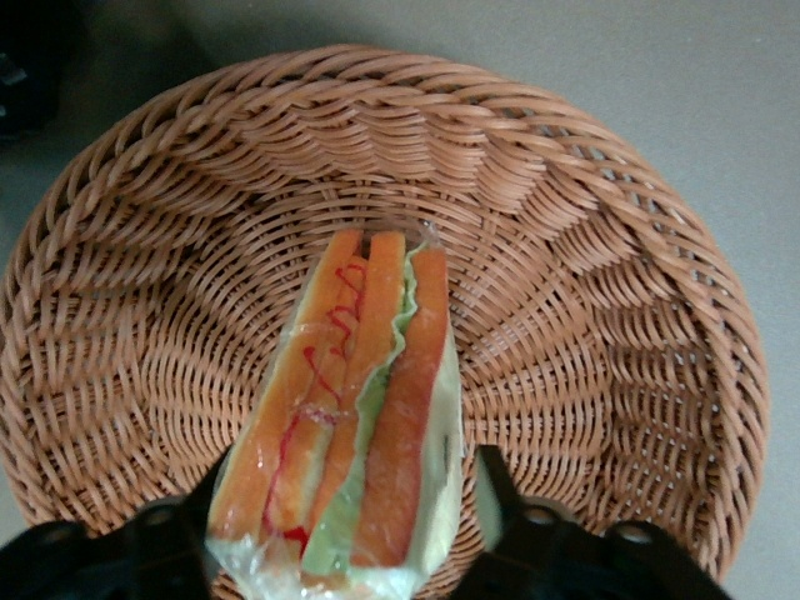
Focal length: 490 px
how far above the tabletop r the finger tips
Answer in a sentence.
The drop is 0.071 metres.

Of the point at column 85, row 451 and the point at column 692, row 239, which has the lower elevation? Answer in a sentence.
It's the point at column 85, row 451.

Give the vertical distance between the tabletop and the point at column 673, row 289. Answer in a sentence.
Its height is 0.052 metres.

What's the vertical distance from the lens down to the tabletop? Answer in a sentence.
The camera is at 0.210 metres.

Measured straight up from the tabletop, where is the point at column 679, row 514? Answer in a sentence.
It's 0.046 metres up.

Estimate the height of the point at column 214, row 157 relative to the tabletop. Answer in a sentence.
Its height is 0.037 metres.

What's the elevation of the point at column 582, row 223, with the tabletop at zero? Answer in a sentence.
It's 0.037 metres up.

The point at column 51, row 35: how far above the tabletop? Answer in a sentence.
Its height is 0.000 metres.

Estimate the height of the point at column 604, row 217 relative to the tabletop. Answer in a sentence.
Its height is 0.046 metres.

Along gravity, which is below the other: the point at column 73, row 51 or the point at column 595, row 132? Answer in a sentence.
The point at column 73, row 51 is lower.

